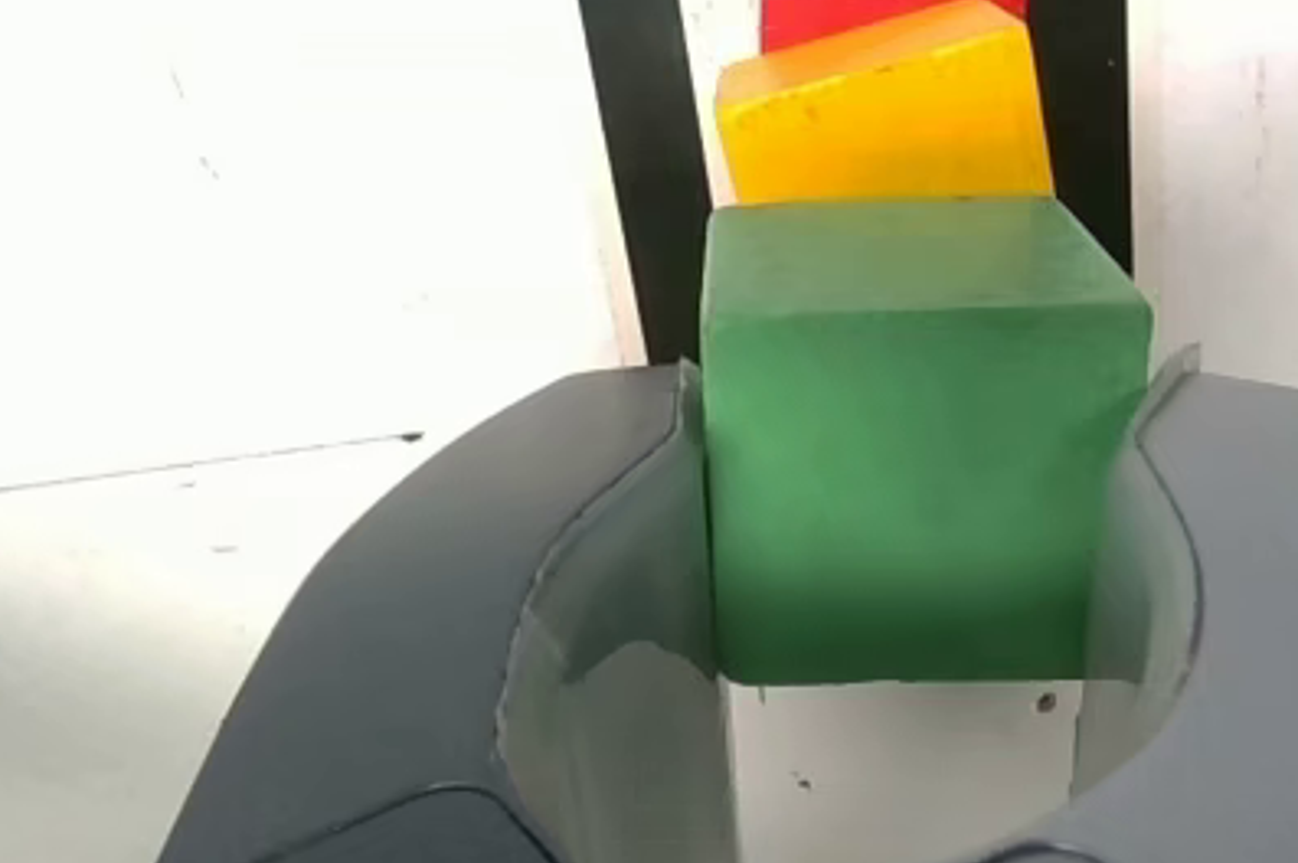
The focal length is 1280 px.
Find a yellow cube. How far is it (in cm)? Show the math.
Pixel: (900, 106)
Edge pixels: (717, 106), (1037, 95)
Span in the image = sqrt((1037 - 717)^2 + (106 - 95)^2) = 320 px
Real span: about 4.0 cm
Depth = focal length * real span / span in the image = 1280 * 4.0 / 320 = 16.0 cm
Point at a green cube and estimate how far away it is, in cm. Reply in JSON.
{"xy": [995, 367], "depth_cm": 10.7}
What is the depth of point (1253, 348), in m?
0.255
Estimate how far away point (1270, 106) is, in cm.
23.5
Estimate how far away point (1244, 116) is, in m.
0.235
